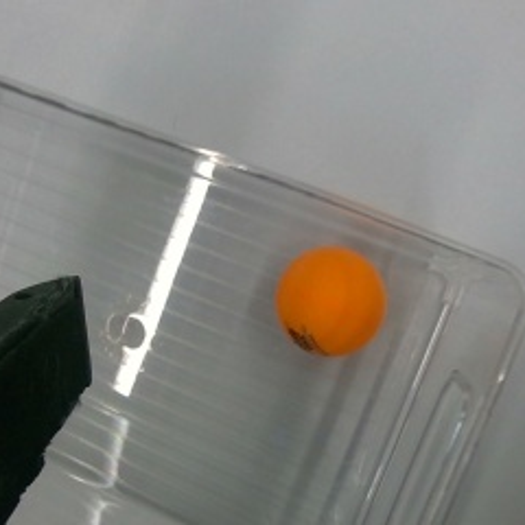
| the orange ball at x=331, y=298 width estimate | 0.040m |
